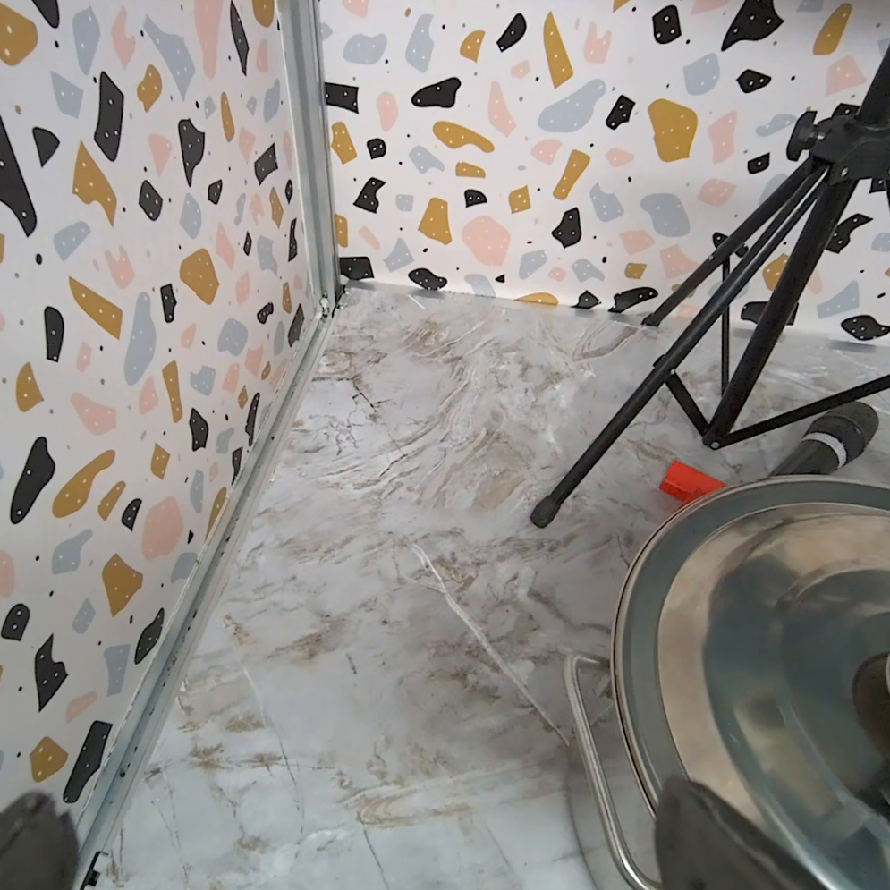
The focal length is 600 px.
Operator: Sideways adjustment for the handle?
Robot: 0.108 metres right
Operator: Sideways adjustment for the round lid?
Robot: 0.207 metres right
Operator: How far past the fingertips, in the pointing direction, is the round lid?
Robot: about 0.176 metres
